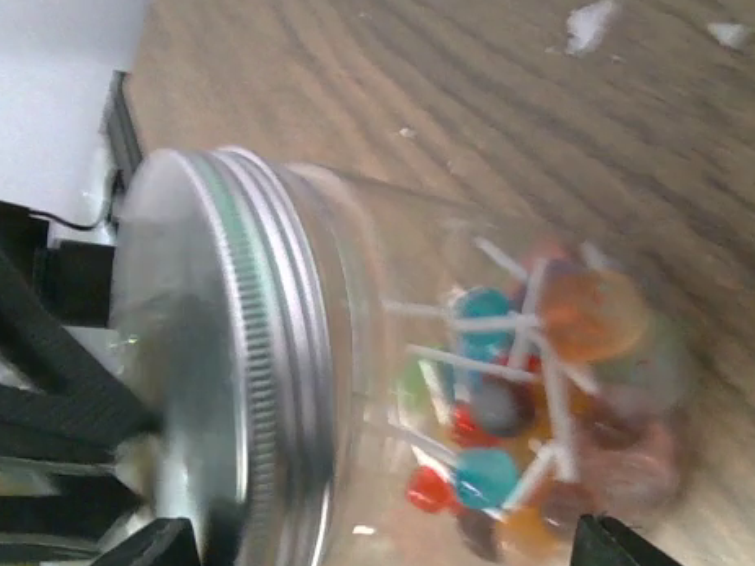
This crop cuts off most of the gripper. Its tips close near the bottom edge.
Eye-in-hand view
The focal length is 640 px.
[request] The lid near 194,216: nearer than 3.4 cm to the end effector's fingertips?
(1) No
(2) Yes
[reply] 1
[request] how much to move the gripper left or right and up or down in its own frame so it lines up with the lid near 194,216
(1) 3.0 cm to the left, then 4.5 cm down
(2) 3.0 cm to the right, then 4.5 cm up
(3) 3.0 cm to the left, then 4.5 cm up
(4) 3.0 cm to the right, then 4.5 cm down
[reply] 3
